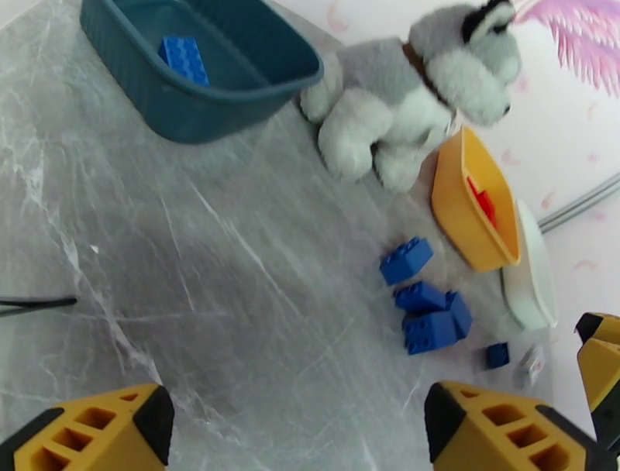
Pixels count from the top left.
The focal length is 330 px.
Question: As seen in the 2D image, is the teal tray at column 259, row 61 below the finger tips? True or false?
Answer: False.

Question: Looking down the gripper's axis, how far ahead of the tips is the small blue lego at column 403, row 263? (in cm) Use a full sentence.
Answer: Measured along the approach axis, the fingertips are short of the small blue lego at column 403, row 263 by 16.9 cm.

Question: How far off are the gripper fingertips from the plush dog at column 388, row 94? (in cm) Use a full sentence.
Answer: The gap from the gripper tips to the plush dog at column 388, row 94 is around 24.1 cm.

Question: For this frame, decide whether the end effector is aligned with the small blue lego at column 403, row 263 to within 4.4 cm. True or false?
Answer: False

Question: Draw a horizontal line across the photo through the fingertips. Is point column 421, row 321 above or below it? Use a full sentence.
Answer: Point column 421, row 321 appears above the fingertips in the photo.

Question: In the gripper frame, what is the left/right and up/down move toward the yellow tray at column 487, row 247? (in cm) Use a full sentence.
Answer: Aligning the claw with the yellow tray at column 487, row 247 in the gripper's frame takes 23.1 cm right and 8.3 cm down.

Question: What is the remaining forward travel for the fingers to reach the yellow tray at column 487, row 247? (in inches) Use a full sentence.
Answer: Counting only the direction the gripper points, the yellow tray at column 487, row 247 is ahead of the jaw tips by 9.9 in.

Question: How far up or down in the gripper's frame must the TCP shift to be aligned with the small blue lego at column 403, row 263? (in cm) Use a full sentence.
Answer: The up/down offset of the small blue lego at column 403, row 263 from the tool axis, in the gripper's frame, is 5.3 cm down.

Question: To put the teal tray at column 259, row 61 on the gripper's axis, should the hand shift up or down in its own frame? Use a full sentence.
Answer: To aim directly at the teal tray at column 259, row 61, the end effector must shift, in its own frame, up.

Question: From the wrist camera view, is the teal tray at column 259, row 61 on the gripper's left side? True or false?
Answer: True

